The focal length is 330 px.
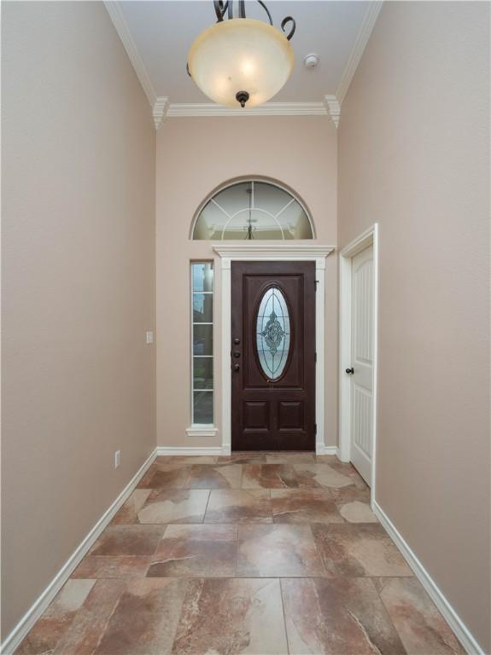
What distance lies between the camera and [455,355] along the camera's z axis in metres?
1.51

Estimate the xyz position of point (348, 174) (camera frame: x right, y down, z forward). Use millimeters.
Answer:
(978, -1451, 3115)

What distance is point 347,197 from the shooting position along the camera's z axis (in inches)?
124

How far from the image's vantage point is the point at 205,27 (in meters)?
2.61

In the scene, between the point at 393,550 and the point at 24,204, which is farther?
the point at 393,550

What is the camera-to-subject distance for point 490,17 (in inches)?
50.3

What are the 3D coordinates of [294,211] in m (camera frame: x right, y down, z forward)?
(0.54, -1.28, 3.64)

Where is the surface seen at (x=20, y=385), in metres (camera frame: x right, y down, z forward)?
(-0.99, 0.25, 1.45)

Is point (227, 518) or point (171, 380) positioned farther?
point (171, 380)

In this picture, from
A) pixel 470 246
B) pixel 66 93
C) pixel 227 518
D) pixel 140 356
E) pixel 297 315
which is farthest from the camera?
pixel 297 315

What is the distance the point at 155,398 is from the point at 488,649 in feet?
9.78

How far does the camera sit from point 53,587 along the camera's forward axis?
1645mm

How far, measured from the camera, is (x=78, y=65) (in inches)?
77.0

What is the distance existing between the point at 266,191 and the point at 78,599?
3655 mm

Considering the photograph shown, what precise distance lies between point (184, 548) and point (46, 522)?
81cm

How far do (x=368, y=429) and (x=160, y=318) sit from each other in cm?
230

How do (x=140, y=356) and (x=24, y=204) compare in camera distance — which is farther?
(x=140, y=356)

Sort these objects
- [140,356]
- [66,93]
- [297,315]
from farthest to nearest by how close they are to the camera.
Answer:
1. [297,315]
2. [140,356]
3. [66,93]

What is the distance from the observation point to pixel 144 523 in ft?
7.47

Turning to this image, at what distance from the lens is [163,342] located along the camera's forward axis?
11.6 feet

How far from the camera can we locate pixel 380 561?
1907 millimetres

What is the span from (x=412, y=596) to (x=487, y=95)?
91.1 inches

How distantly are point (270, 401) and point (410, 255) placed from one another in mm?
2159
